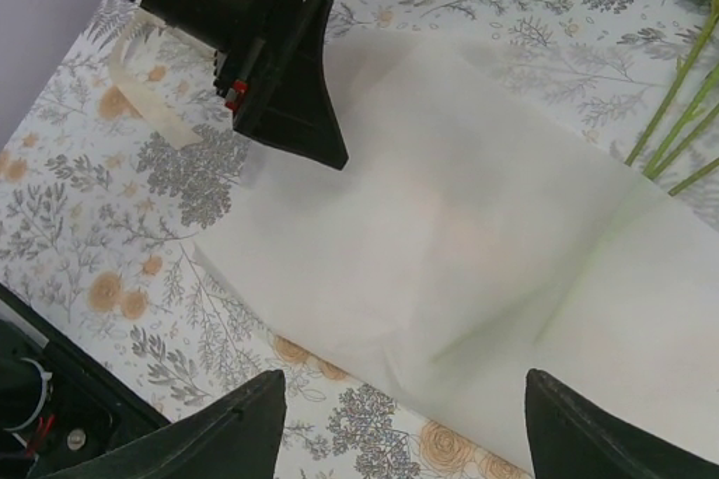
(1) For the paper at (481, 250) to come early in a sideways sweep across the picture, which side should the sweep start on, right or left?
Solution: right
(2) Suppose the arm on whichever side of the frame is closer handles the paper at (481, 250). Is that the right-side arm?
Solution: yes
